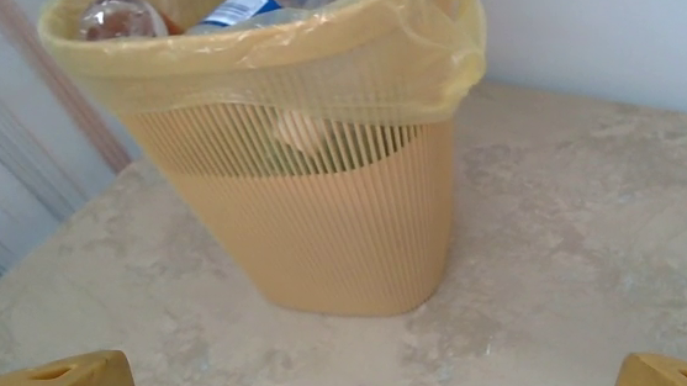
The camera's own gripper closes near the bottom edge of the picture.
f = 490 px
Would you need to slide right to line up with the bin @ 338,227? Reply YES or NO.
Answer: NO
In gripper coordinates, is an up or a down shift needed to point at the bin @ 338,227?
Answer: down
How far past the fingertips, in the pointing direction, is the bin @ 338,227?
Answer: 235 mm
